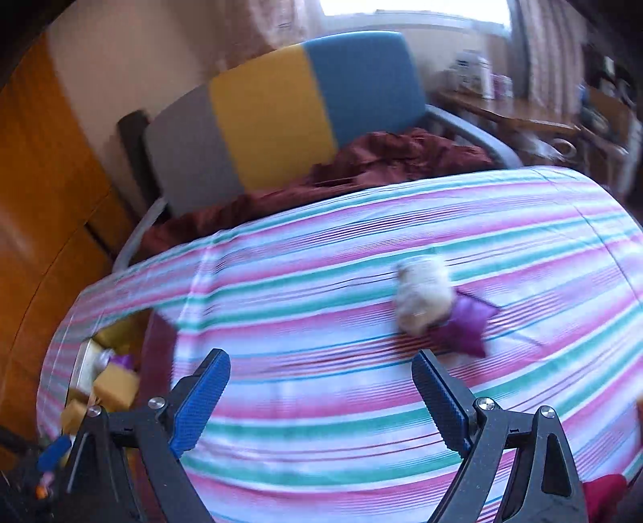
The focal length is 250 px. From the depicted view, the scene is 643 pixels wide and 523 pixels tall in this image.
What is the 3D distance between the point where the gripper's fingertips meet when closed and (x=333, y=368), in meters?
0.105

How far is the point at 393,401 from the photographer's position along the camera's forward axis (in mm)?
188

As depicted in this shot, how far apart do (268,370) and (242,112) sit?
865mm

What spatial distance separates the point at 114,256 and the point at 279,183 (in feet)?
3.229

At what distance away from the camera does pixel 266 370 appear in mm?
238

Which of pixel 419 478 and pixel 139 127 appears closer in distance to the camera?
pixel 419 478

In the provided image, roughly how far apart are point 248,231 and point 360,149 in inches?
12.32

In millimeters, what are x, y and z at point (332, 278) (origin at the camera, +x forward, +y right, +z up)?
(294, 16, 4)

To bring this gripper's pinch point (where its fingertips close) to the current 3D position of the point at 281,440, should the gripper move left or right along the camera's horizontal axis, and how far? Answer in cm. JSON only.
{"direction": "left", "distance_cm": 3.6}

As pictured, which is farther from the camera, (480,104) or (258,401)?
(480,104)

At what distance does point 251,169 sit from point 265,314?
74.2 cm

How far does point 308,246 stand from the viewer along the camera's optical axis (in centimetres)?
34.3

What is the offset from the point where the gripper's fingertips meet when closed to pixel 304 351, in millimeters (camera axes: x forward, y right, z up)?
(113, -17, -34)

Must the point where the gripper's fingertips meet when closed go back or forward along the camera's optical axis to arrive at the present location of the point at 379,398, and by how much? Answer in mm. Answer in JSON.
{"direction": "forward", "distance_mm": 64}

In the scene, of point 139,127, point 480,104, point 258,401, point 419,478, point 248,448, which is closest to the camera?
point 419,478

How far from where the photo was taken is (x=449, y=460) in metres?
0.138

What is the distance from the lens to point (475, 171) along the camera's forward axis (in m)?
0.451

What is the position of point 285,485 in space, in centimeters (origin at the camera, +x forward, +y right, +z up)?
(15.6, -3.0, -17.4)

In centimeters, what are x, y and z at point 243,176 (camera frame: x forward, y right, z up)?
(85.3, -29.0, 39.9)

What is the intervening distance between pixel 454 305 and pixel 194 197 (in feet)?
3.362

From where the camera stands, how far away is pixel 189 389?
0.245 ft

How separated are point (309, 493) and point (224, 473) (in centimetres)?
8.6

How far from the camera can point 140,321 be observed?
295mm

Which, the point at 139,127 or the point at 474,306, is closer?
the point at 474,306

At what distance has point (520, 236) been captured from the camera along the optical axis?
0.829 ft

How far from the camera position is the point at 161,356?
249 millimetres

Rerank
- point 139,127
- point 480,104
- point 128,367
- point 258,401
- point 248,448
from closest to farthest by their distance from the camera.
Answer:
1. point 248,448
2. point 258,401
3. point 128,367
4. point 480,104
5. point 139,127
